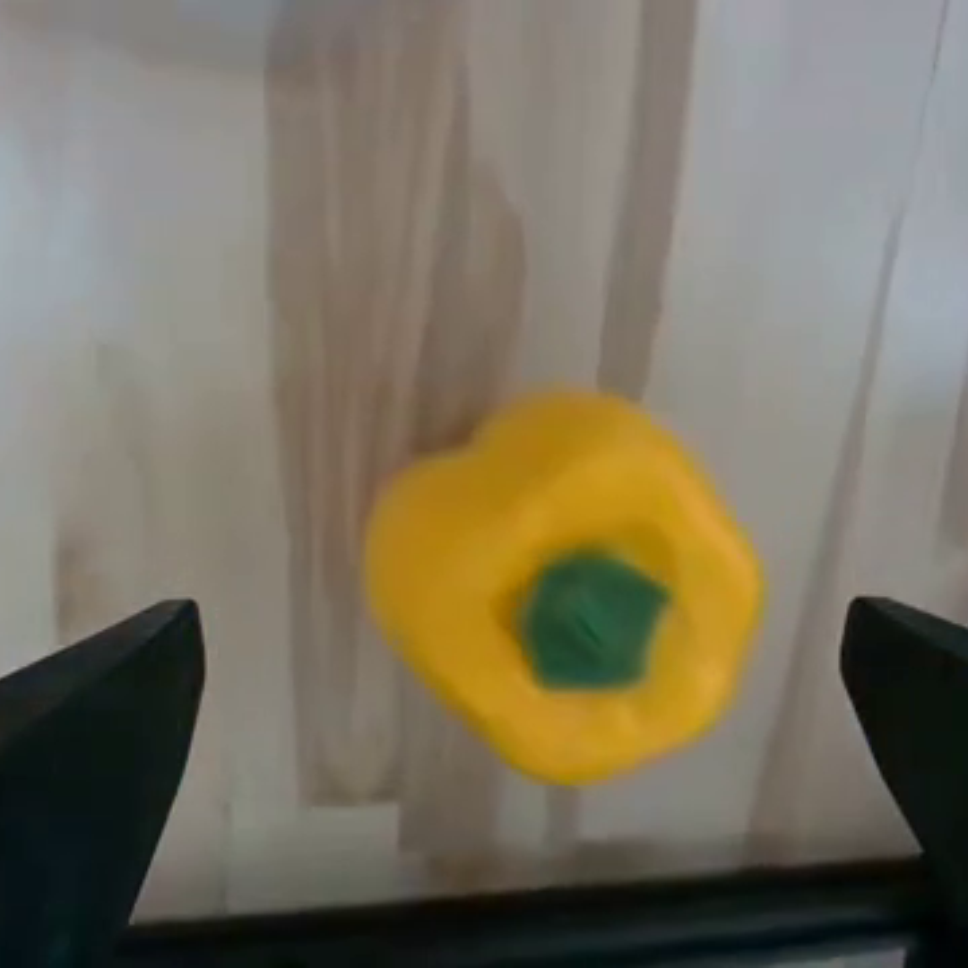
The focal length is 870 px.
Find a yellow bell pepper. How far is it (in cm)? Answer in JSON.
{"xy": [566, 584], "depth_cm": 17.0}
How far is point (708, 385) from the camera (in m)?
0.25
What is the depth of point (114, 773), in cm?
8.4
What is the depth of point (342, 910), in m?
0.25
